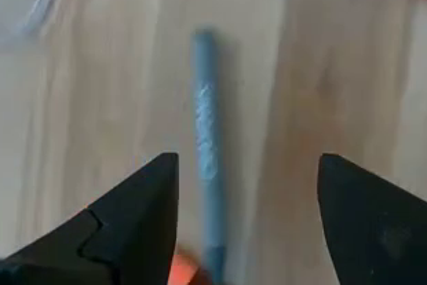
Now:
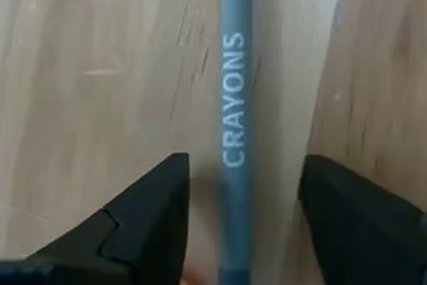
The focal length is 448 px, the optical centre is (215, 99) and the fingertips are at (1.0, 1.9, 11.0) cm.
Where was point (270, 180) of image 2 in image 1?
[237, 185]
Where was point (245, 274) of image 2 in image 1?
[223, 250]
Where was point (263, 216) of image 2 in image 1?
[234, 209]
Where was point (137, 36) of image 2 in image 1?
[137, 89]
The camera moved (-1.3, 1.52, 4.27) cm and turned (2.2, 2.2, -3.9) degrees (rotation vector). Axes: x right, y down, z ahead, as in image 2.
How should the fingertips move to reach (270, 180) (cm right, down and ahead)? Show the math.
In image 1: (237, 185)
Lens distortion: small
With the camera's turn undone = (237, 185) rotated by (-2.2, -2.2, 3.9) degrees = (213, 204)
Parallax in x = 213 − 270 = -57 px
Pixels from centre = 213 − 215 = -2 px
Depth = (focal length × move right − pixels from centre × move ahead) / parallax = (448 × (-1.3) − (-2) × 4.27) / (-57) = (-582.4 − (-8.54)) / (-57) = -573.86 / (-57) = 10.1 cm
Right of the camera = (x − centre x) × depth / focal length = (270 − 215) × 10.1 / 448 = 1.2 cm
Down from the camera = (y − centre y) × depth / focal length = (180 − 99) × 10.1 / 448 = 1.8 cm
Offset = (right, down, depth) − fingertips = (1.2, 1.8, 10.1) − (1.0, 1.9, 11.0) = (0.2, -0.1, -0.9) cm
Is that point where the fingertips would close? yes
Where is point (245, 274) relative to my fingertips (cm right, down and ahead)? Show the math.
In image 1: (223, 250)
Lens distortion: small
With the camera's turn undone = (223, 250) rotated by (-2.2, -2.2, 3.9) degrees = (195, 269)
Parallax in x = 195 − 245 = -50 px
Pixels from centre = 195 − 215 = -20 px
Depth = (focal length × move right − pixels from centre × move ahead) / parallax = (448 × (-1.3) − (-20) × 4.27) / (-50) = (-582.4 − (-85.4)) / (-50) = -497 / (-50) = 9.9 cm
Right of the camera = (x − centre x) × depth / focal length = (245 − 215) × 9.9 / 448 = 0.7 cm
Down from the camera = (y − centre y) × depth / focal length = (274 − 99) × 9.9 / 448 = 3.9 cm
Offset = (right, down, depth) − fingertips = (0.7, 3.9, 9.9) − (1.0, 1.9, 11.0) = (-0.3, 2.0, -1.1) cm
Is that point where the fingertips would close? maybe
